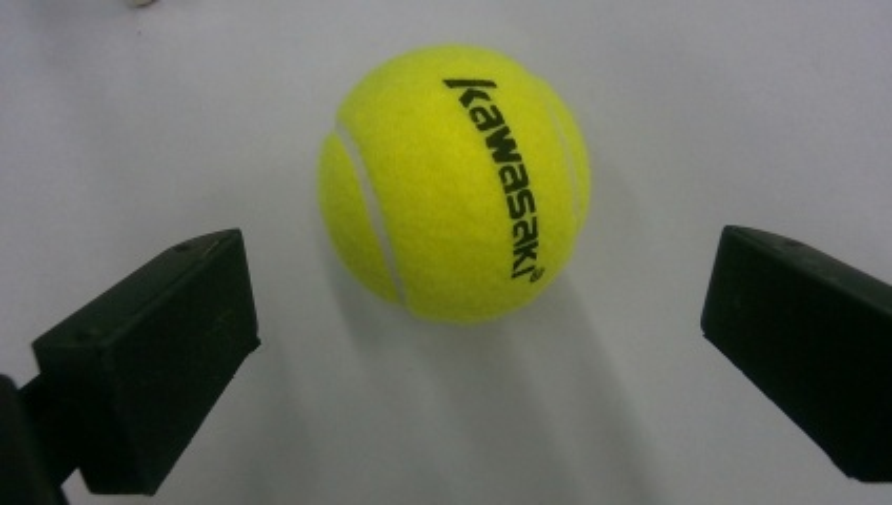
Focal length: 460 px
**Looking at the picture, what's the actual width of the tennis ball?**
My estimate is 5.8 cm.

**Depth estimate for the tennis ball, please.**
It's about 8.5 cm away.

